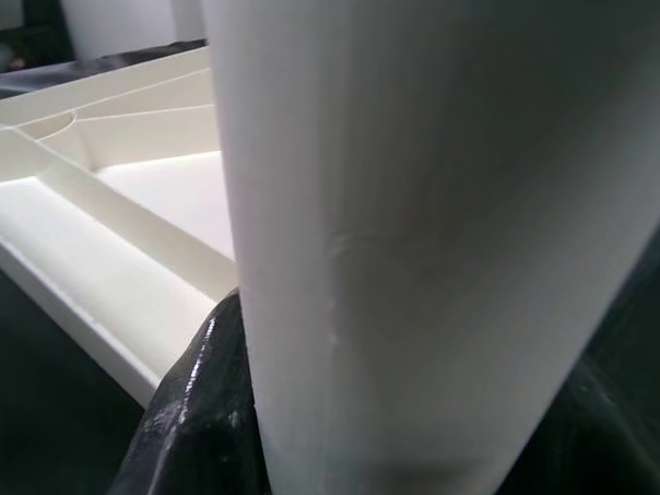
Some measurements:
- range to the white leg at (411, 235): 5.3 cm
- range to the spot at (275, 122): 5.2 cm
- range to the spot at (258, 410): 6.1 cm
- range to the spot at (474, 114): 4.6 cm
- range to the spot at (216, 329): 6.6 cm
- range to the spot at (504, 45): 4.2 cm
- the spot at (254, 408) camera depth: 6.1 cm
